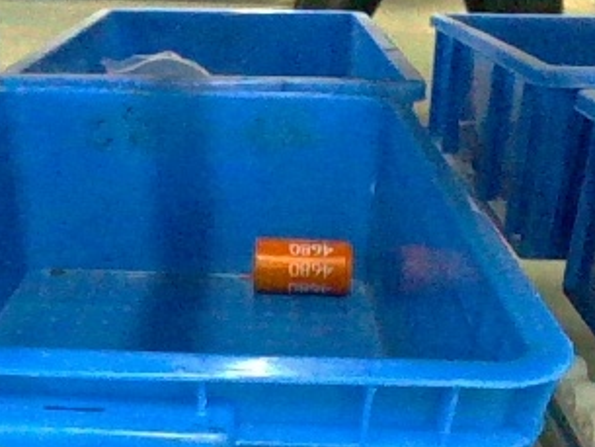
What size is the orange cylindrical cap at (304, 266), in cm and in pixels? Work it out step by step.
Real span ≈ 7.8 cm
Endpoints: (254, 266), (352, 266)
Span in the image = 352 − 254 = 98 px
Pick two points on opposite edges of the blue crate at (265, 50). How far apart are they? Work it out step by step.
Real span ≈ 36.1 cm
Endpoints: (61, 37), (406, 59)
Span in the image = √((406 − 61)² + (59 − 37)²) = 346 px
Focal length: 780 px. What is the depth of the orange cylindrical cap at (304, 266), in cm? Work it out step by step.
Distance from the camera = focal length × real span / span in the image = 780 × 7.8 / 98 = 62.1 cm
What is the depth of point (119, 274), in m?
0.668
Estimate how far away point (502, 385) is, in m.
0.238
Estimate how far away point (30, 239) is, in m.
0.656
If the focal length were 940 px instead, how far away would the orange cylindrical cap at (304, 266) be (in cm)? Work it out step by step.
Distance from the camera = focal length × real span / span in the image = 940 × 7.8 / 98 = 74.8 cm
